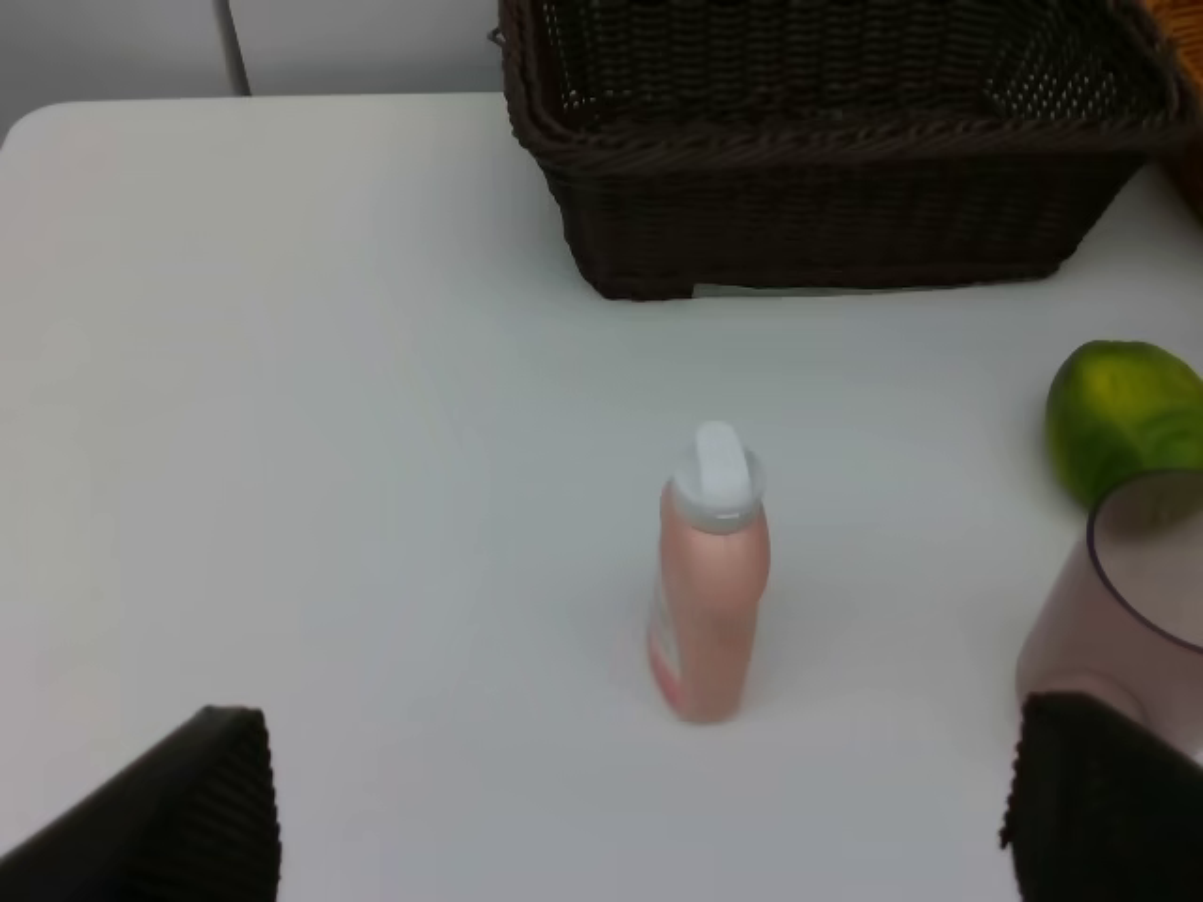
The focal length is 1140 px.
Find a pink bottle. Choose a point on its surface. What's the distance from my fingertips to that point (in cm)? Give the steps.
Where the fingertips would meet: pixel (642, 736), depth ≈ 12.4 cm
Pink bottle: pixel (711, 583), depth ≈ 34.1 cm
Forward = object depth − fingertip depth = 34.1 − 12.4 = 21.7 cm
Right of the fingertips ≈ 2.7 cm
Down from the fingertips ≈ 0.7 cm
Straight-line distance = √(forward² + right² + down²) = √(21.7² + 2.7² + 0.7²) = 21.9 cm
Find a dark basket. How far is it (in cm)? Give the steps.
Position in the image: (720, 141)
Opposite edges: (529, 149), (1166, 149)
Size in pixels = 1166 − 529 = 637 px
Actual size ≈ 25.4 cm
Depth = focal length × actual size / size in pixels = 1140 × 25.4 / 637 = 45.5 cm
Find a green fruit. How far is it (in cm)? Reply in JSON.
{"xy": [1124, 403], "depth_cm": 43.7}
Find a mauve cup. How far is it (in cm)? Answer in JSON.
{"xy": [1117, 634], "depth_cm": 33.4}
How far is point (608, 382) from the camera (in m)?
0.506
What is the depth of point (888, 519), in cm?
46.2
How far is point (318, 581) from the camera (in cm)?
43.6
